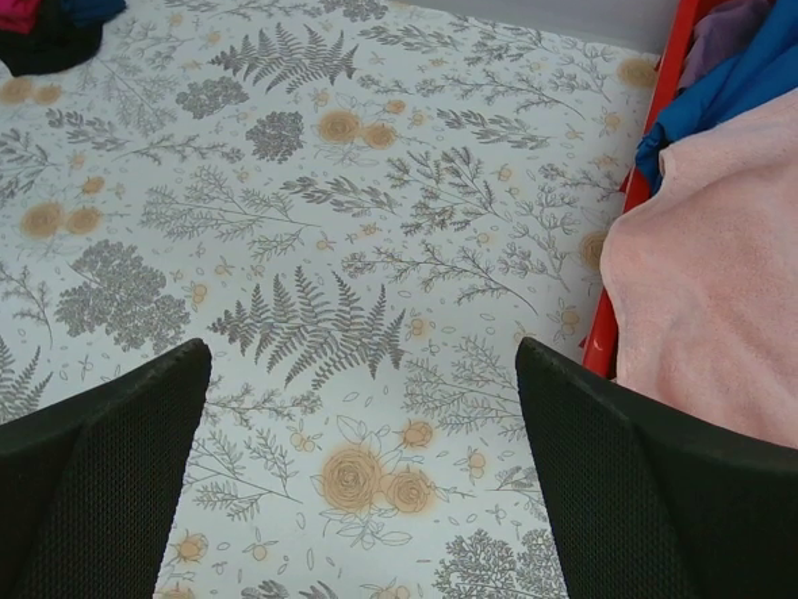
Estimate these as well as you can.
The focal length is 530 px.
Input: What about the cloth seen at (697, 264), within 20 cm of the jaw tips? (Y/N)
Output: N
